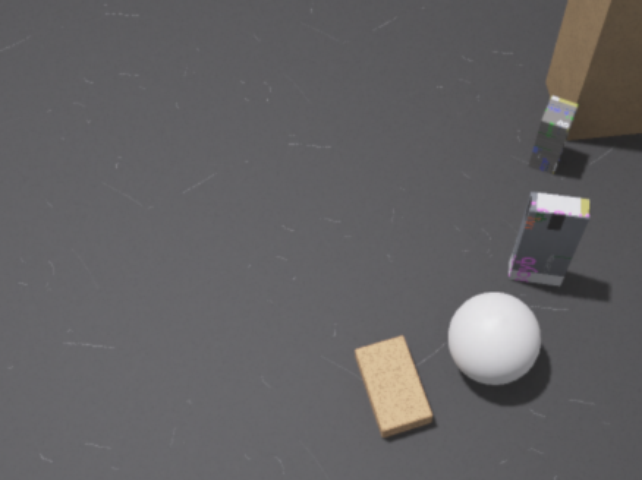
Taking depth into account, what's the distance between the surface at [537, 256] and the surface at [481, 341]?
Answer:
8 cm
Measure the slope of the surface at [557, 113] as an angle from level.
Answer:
0°
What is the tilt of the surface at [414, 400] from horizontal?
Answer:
0°
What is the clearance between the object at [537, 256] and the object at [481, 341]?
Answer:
3 cm
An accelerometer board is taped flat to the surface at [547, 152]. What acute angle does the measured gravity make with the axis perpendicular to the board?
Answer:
90°
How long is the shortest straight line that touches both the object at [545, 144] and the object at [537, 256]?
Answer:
8 cm
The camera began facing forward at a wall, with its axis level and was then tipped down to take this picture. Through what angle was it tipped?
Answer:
59°
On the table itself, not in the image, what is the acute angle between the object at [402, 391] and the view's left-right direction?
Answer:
74°
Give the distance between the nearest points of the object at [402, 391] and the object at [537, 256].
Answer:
9 cm
